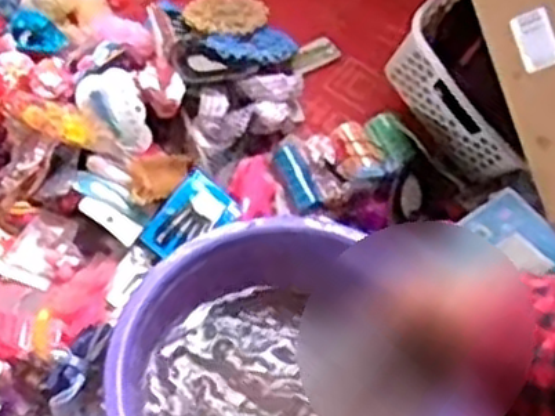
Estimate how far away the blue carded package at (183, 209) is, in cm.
89.7
